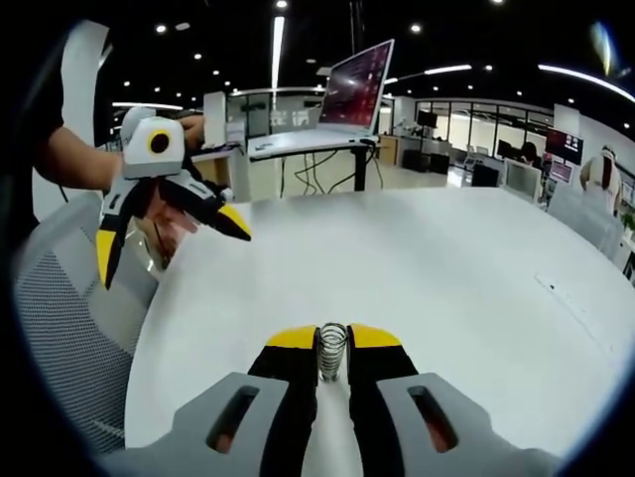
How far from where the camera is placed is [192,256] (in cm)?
29.1

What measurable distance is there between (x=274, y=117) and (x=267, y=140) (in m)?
5.27

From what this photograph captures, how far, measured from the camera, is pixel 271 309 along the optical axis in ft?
0.69

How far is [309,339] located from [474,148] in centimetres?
598.9

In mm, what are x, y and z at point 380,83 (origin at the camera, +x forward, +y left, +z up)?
(329, -109, 297)

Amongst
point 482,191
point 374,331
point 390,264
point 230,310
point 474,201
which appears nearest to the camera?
point 374,331

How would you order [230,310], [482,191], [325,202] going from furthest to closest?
[482,191] → [325,202] → [230,310]

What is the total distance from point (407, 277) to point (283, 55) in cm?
499.1

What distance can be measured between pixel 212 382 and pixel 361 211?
40.4 cm

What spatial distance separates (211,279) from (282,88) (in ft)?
19.59

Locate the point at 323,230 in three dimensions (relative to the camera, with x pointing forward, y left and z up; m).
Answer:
(0.369, 0.002, 0.008)

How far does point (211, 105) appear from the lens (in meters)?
4.15

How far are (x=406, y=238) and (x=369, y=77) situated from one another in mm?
353

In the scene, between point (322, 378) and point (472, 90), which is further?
point (472, 90)

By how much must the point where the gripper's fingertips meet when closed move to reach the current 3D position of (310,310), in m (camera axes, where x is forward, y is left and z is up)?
(0.087, 0.020, -0.018)

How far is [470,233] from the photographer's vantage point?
0.36 metres

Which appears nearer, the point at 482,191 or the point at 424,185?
the point at 482,191

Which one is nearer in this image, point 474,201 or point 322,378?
point 322,378

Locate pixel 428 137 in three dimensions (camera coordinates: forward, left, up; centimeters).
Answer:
(435.7, -252.9, 237.8)

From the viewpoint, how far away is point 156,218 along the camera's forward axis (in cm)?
21.9

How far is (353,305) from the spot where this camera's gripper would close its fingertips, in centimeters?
9.8

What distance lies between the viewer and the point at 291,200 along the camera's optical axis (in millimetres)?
506

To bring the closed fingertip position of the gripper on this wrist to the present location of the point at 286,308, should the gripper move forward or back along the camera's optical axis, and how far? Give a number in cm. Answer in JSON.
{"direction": "forward", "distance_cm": 8.8}

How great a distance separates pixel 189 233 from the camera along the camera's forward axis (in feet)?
1.19

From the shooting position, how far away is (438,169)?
435.3 cm

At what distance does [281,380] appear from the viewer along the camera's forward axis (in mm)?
60

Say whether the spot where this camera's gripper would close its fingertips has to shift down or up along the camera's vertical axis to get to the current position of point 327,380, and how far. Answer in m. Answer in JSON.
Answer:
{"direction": "down", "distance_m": 0.056}
